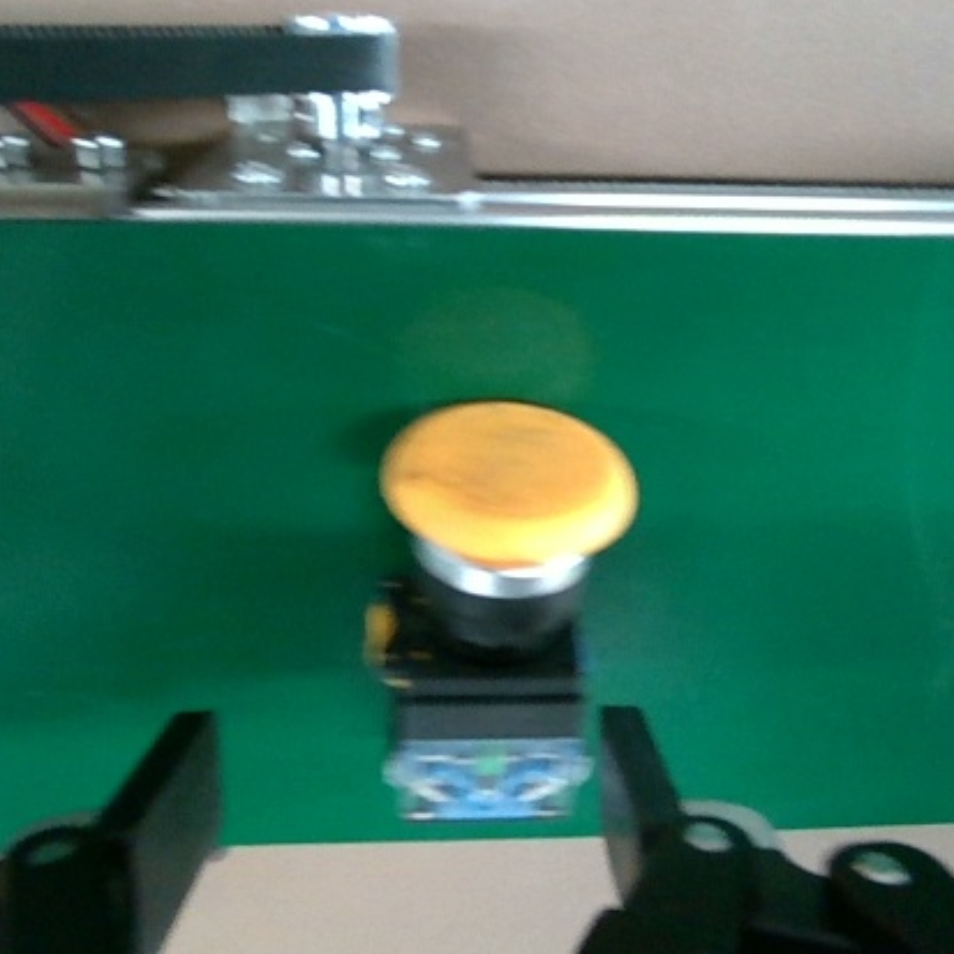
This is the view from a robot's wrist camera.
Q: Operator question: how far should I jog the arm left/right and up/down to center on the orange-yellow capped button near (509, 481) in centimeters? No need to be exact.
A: 2cm right; 5cm up
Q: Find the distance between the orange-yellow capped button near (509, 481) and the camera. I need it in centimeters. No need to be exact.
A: about 15cm
